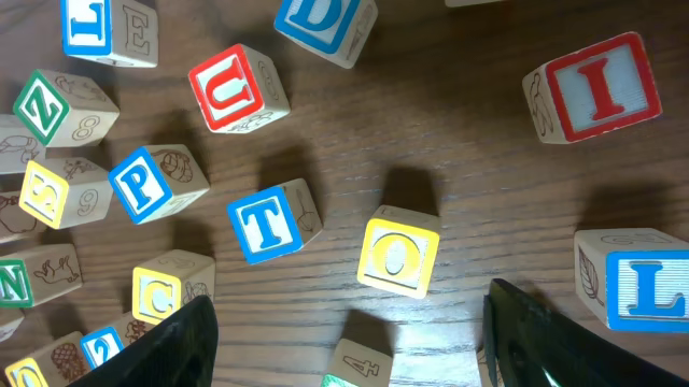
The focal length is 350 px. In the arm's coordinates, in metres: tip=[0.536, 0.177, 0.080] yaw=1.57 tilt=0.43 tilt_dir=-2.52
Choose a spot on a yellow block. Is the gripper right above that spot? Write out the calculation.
Yellow block: at (393, 237)
Going straight down, the gripper lands at: (374, 264)
Gap right in the image ≈ 0.008 m
Gap up in the image ≈ 0.013 m
Image right, in the arm's axes = (cos(yaw), sin(yaw)) = (cos(1.57), sin(1.57)) = (0.001, 1.000)
Image up, in the arm's axes = (-sin(yaw), cos(yaw)) = (-1.000, 0.001)
Move = gap right · image right + gap up · image up = 0.008 · (0.001, 1.000) + 0.013 · (-1.000, 0.001) = (-0.013, 0.008) m
Target = tip + move = (0.536, 0.177) + (-0.013, 0.008) = (0.523, 0.185) m
Length of the move = √((-0.013)² + 0.008²) = 0.015 m
Lined up (within 0.02 m)? 0.015 < 0.02, so yes
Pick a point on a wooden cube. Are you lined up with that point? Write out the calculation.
Wooden cube: at (589, 90)
Going straight down, the gripper lands at: (374, 264)
Gap right in the image ≈ 0.074 m
Gap up in the image ≈ 0.068 m
Image right, in the arm's axes = (cos(yaw), sin(yaw)) = (cos(1.57), sin(1.57)) = (0.001, 1.000)
Image up, in the arm's axes = (-sin(yaw), cos(yaw)) = (-1.000, 0.001)
Move = gap right · image right + gap up · image up = 0.074 · (0.001, 1.000) + 0.068 · (-1.000, 0.001) = (-0.068, 0.074) m
Target = tip + move = (0.536, 0.177) + (-0.068, 0.074) = (0.468, 0.251) m
Length of the move = √((-0.068)² + 0.074²) = 0.100 m
Lined up (within 0.02 m)? 0.100 ≥ 0.02, so no
